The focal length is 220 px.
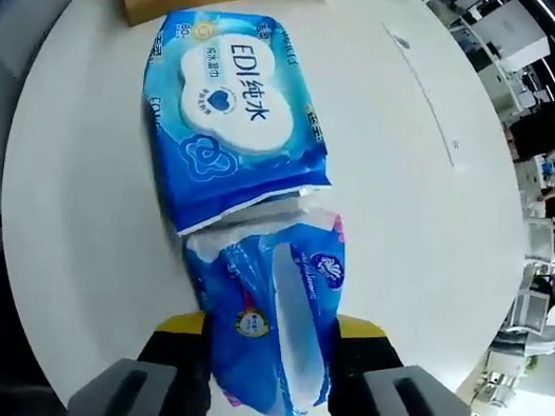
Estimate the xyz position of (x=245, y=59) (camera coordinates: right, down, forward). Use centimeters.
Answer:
(-2.2, -11.0, 13.8)

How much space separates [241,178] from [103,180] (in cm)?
11.1

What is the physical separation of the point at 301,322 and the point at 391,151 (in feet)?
0.651

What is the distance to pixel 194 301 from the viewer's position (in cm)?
14.0

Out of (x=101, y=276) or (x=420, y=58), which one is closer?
(x=101, y=276)

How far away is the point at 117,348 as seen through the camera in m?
0.114

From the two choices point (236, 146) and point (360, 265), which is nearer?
point (236, 146)

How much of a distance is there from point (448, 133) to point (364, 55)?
18.1 centimetres

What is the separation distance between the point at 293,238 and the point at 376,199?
0.127 metres

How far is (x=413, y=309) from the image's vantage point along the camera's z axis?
0.197 meters

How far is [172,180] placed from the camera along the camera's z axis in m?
0.109

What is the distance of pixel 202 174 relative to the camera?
0.116m

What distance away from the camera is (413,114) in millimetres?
240

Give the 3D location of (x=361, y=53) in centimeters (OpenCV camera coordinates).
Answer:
(11.5, -20.8, 23.1)

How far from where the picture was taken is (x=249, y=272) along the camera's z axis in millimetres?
96

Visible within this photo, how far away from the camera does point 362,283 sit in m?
0.181

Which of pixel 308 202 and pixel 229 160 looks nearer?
pixel 229 160
